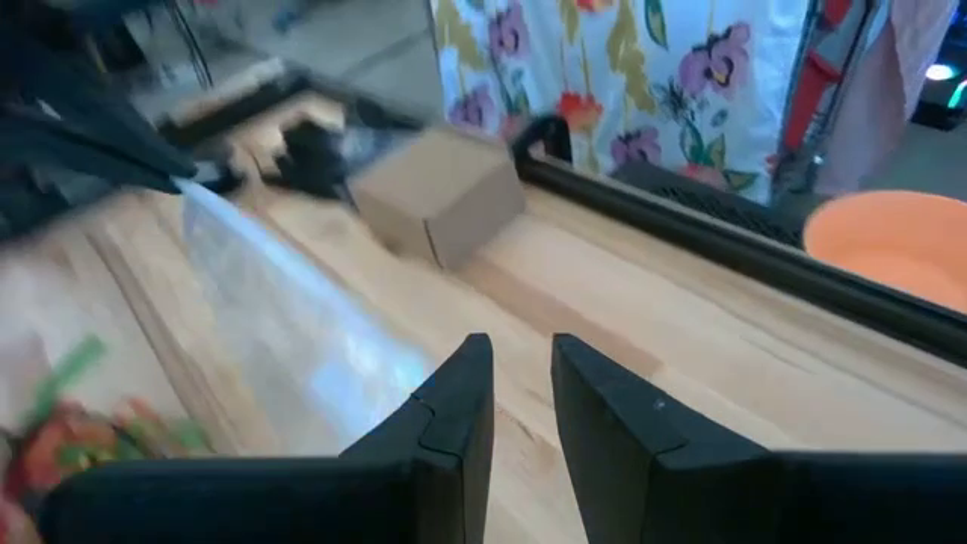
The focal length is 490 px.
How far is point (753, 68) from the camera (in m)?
1.00
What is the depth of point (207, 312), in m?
0.42
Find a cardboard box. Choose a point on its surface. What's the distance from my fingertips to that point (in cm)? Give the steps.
Where the fingertips would meet: at (528, 354), depth ≈ 10.9 cm
Cardboard box: at (440, 197), depth ≈ 39.1 cm
Forward = object depth - fingertip depth = 39.1 - 10.9 = 28.2 cm
Right of the fingertips ≈ -4.3 cm
Down from the fingertips ≈ -7.7 cm
Total distance = sqrt(forward^2 + right^2 + down^2) = sqrt(28.2^2 + (-4.3)^2 + (-7.7)^2) = 29.5 cm
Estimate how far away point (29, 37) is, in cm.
17.4
